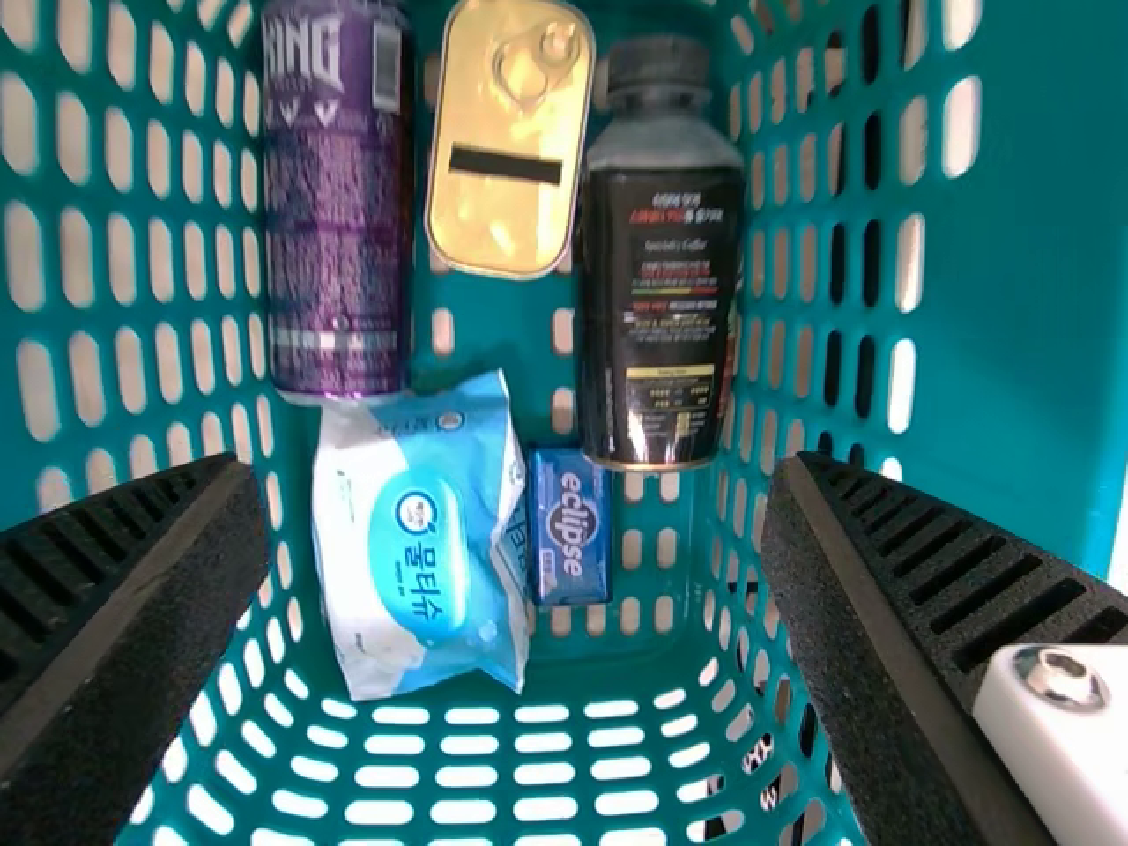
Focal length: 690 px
Query: Suppose you set the wet wipes pack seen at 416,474 and the small blue box seen at 570,489 one over the other. Which one could be fully concealed beneath the other, the small blue box seen at 570,489 or the wet wipes pack?
(A) the wet wipes pack
(B) the small blue box
Result: (B)
Query: When packing a bag, which of the small blue box seen at 570,489 or the wet wipes pack is the less bulky item to fit in?
(A) the wet wipes pack
(B) the small blue box
Result: (B)
